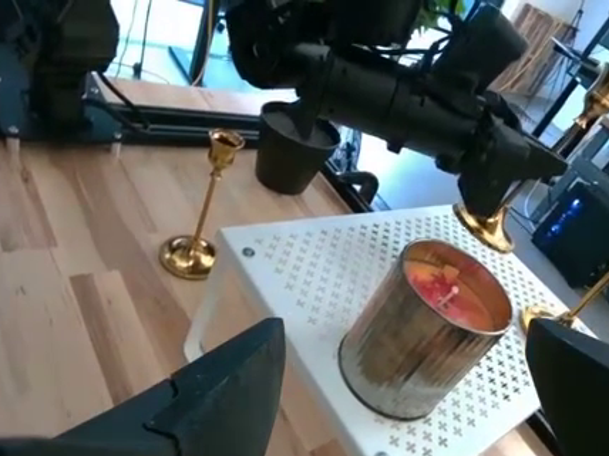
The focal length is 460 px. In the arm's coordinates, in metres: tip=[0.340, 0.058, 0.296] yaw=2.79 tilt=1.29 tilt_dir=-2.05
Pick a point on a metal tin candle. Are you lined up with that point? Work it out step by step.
Metal tin candle: at (434, 320)
Going straight down, the gripper lands: below the picture
Offset right in the picture ≈ 0.056 m
Offset up in the picture ≈ 0.095 m
Picture right, in the arm's axes = (cos(yaw), sin(yaw)) = (cos(2.79), sin(2.79)) = (-0.939, 0.344)
Picture up, in the arm's axes = (-sin(yaw), cos(yaw)) = (-0.344, -0.939)
Move = offset right × picture right + offset up × picture up = 0.056 × (-0.939, 0.344) + 0.095 × (-0.344, -0.939) = (-0.085, -0.070) m
Goal = tip + move = (0.340, 0.058) + (-0.085, -0.070) = (0.255, -0.012) m
Length of the move = √((-0.085)² + (-0.070)²) = 0.110 m
Lined up (within 0.02 m)? 0.110 ≥ 0.02, so no
